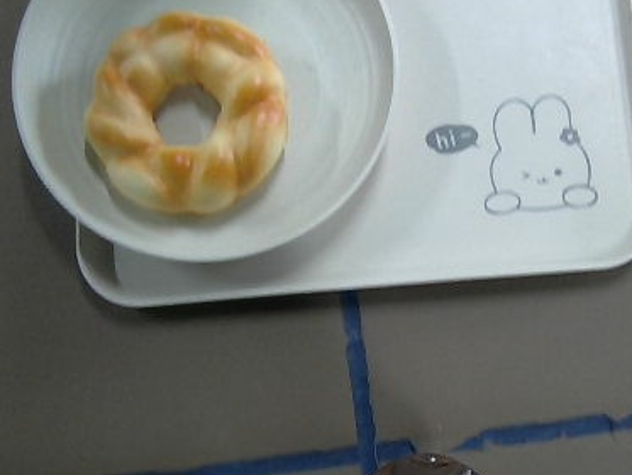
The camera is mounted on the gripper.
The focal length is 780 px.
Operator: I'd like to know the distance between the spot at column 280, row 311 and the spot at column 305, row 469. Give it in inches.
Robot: Looks like 3 in.
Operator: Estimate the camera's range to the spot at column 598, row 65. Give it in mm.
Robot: That's 425 mm.
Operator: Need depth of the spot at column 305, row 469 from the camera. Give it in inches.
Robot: Roughly 16 in.
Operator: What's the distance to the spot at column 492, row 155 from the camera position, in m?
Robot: Around 0.42 m.
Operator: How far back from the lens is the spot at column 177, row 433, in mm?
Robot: Maybe 416 mm.
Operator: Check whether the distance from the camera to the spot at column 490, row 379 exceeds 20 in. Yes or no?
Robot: no
